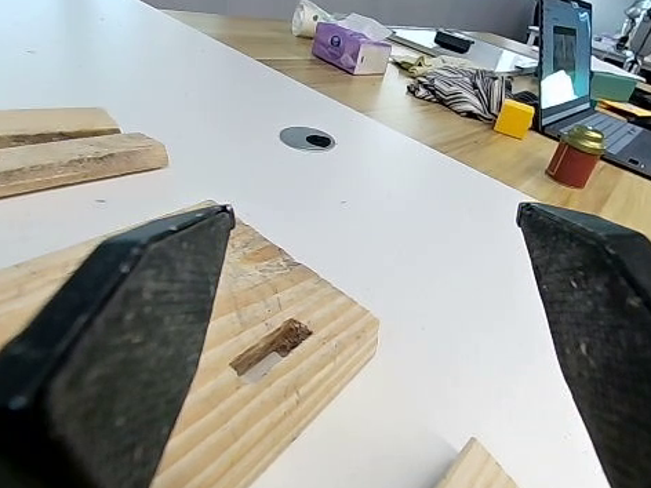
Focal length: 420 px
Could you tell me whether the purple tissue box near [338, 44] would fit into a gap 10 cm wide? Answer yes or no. Yes.
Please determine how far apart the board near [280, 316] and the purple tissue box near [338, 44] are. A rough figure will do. That's roughly 70 cm.
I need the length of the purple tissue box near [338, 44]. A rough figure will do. Looks like 15 cm.
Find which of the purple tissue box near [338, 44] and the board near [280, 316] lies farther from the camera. the purple tissue box
